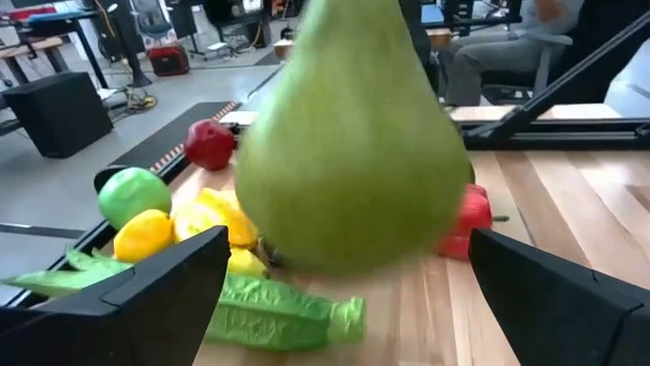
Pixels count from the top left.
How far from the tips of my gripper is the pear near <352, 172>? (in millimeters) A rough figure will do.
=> 28 mm
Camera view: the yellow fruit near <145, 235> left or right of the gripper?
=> left
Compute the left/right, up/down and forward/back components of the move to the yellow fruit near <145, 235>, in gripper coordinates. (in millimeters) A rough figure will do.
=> left: 205 mm, then down: 114 mm, then forward: 214 mm
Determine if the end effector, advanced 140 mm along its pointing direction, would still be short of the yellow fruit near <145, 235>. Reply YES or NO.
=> YES
